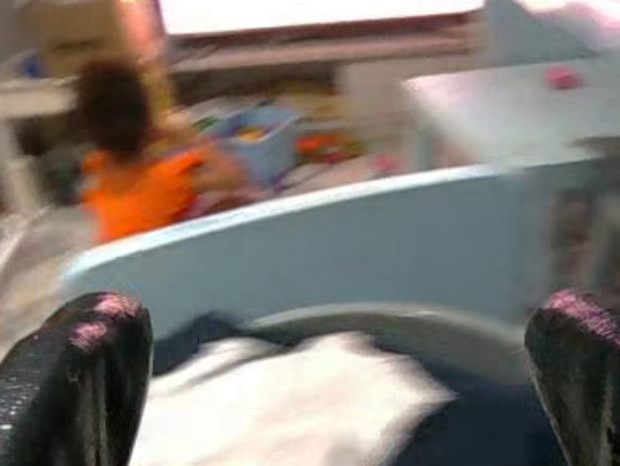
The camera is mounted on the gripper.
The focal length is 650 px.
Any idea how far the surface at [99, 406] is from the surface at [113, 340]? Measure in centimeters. 1.0 cm
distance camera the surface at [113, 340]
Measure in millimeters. 84 mm
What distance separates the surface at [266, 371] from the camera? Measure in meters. 0.310 m
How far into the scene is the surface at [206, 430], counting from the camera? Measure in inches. 11.0 in
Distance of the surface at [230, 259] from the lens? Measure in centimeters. 47.2 cm
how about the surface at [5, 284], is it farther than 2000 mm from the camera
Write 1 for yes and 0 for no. 0
